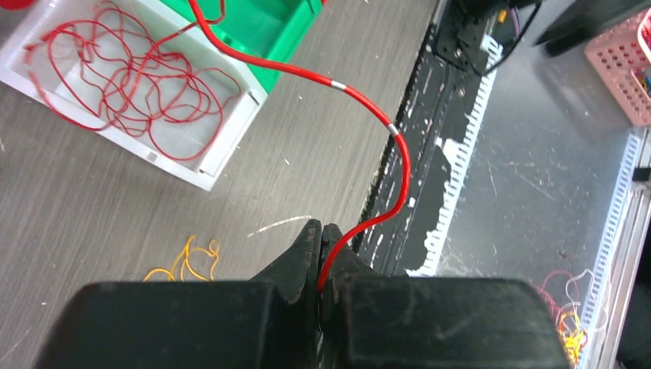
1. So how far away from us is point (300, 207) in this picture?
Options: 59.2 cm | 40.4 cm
40.4 cm
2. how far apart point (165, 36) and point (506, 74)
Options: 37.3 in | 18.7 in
18.7 in
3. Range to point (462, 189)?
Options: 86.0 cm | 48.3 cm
48.3 cm
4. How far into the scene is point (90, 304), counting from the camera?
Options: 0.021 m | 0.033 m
0.033 m
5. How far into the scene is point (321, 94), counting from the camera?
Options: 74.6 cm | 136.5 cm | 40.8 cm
40.8 cm
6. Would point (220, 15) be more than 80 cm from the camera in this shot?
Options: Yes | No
No
